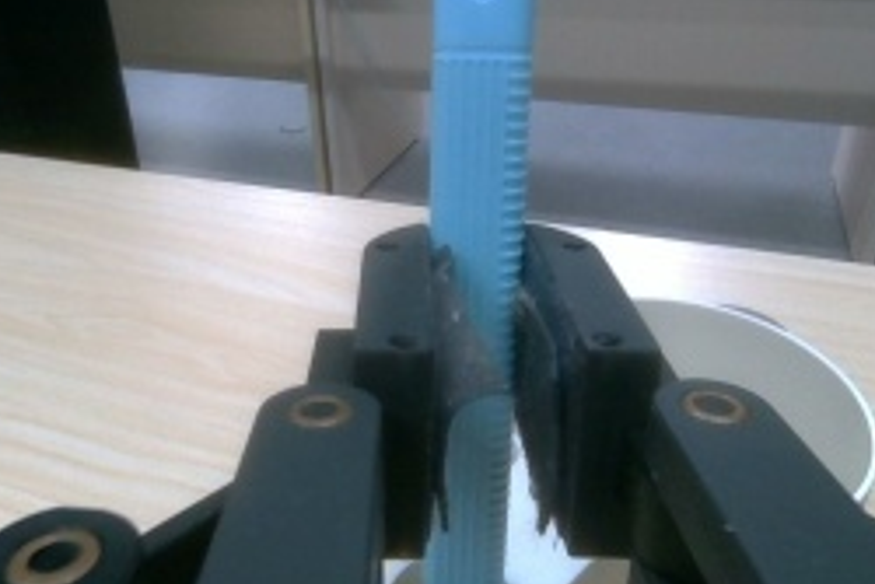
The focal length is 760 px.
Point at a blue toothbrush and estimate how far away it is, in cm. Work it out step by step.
Location: (484, 82)
Endpoints: (430, 219), (518, 220)
Span in pixels = √((518 - 430)² + (220 - 219)²) = 88 px
Real span ≈ 1.1 cm
Depth = focal length × real span / span in pixels = 760 × 1.1 / 88 = 9.5 cm
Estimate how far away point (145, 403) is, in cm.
30.8
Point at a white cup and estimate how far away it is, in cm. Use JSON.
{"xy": [785, 379], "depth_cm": 17.5}
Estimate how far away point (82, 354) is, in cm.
33.9
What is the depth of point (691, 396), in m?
0.07
